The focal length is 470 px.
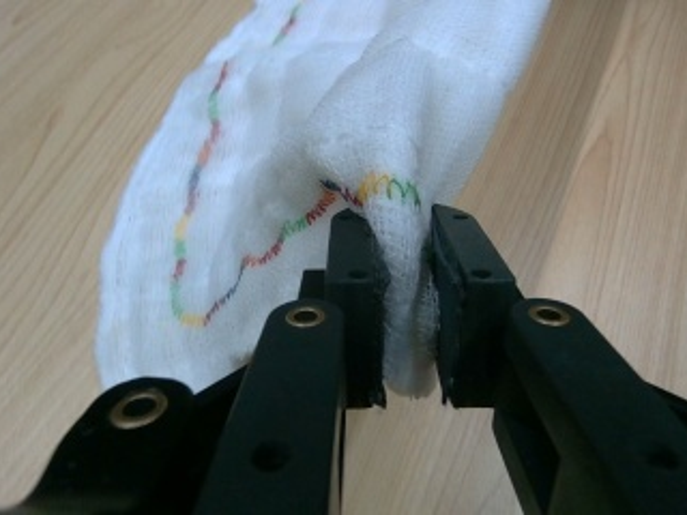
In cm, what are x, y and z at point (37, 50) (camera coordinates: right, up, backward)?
(-15.3, 10.4, -23.9)

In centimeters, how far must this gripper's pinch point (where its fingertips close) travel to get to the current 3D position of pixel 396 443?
7.4

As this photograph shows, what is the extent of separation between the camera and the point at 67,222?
0.19 meters

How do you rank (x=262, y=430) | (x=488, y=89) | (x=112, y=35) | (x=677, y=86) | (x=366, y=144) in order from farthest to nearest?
(x=112, y=35), (x=677, y=86), (x=488, y=89), (x=366, y=144), (x=262, y=430)

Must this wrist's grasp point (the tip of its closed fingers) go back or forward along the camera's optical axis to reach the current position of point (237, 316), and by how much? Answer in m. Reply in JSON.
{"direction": "forward", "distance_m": 0.052}

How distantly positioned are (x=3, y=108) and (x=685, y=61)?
1.056 feet

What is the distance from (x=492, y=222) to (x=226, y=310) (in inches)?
4.12

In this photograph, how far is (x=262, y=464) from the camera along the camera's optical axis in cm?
5.4

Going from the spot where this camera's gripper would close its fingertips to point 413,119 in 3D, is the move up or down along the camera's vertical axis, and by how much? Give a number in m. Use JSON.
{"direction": "up", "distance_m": 0.029}

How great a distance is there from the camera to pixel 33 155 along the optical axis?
8.18 inches

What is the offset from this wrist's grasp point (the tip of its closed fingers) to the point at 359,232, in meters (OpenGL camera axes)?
(-0.007, 0.001, 0.008)

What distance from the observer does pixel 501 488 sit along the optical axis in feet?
0.45

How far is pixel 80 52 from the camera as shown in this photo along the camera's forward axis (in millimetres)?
237

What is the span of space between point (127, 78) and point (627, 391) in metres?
0.24

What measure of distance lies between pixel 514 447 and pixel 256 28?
22.7 cm

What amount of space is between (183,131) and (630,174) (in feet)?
0.62

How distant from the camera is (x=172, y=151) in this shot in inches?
7.94

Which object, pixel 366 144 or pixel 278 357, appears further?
pixel 366 144

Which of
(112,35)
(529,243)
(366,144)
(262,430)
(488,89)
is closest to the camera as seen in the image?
(262,430)

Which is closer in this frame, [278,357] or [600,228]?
[278,357]

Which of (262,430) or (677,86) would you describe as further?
(677,86)

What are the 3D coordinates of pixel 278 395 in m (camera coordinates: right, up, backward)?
(-0.008, -0.018, -0.061)

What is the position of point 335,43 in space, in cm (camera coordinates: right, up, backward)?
(-0.3, 10.0, -21.8)

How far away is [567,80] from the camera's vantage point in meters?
0.21

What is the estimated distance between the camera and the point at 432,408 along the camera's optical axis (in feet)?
0.49

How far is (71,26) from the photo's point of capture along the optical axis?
24.6 cm

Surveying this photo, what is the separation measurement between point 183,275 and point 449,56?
11.8cm
